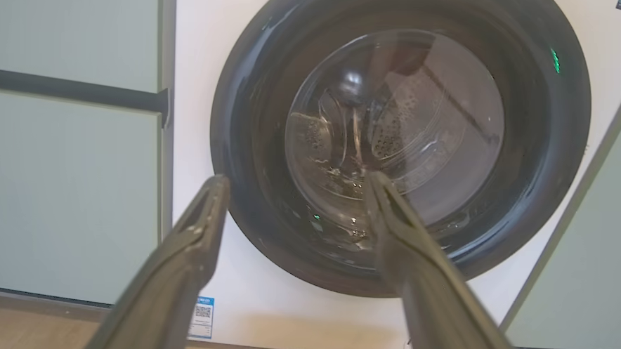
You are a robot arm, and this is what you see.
In the real scene, point (478, 45) and point (81, 55) are separated by 50 centimeters, point to point.
The distance separating point (31, 236) and point (532, 123) is roughly 77 centimeters.
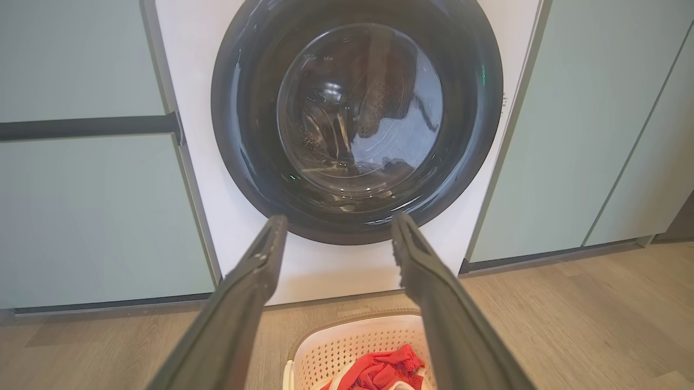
In the real scene, point (56, 244) and point (141, 220) are separated by 18 centimeters, point to point.
The distance separating point (245, 208) and point (130, 336) is roughly 44 centimeters.
